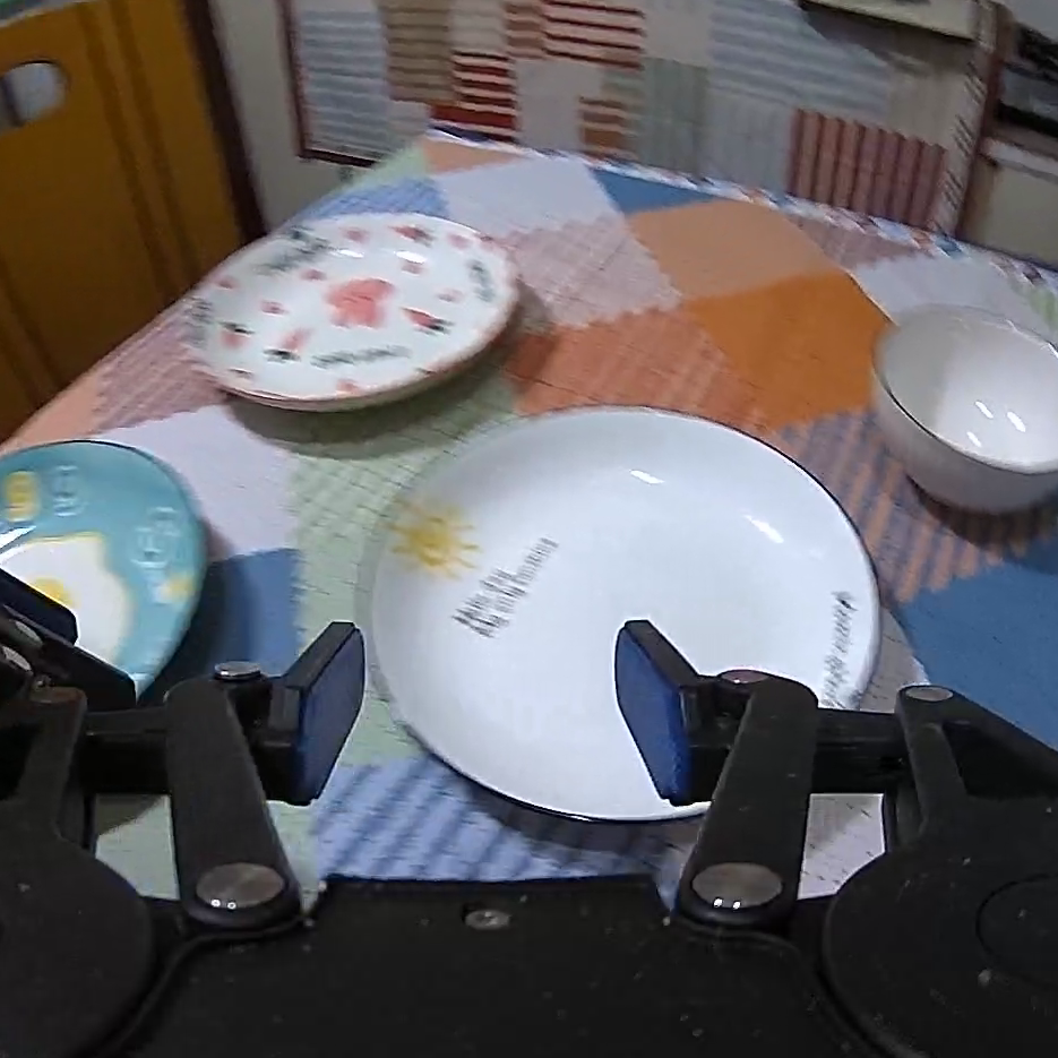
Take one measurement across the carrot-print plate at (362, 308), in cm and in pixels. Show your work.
Real span ≈ 19.6 cm
Edges: (193, 335), (517, 285)
Span in the image = √((517 - 193)² + (335 - 285)²) = 328 px
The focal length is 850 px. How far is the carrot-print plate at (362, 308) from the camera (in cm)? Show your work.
Depth = focal length · real span / span in the image = 850 · 19.6 / 328 = 50.8 cm
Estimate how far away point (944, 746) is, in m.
0.08
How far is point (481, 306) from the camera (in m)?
0.50
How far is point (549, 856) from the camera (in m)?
0.27
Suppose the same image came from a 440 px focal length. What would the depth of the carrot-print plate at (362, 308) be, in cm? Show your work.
Depth = focal length · real span / span in the image = 440 · 19.6 / 328 = 26.3 cm
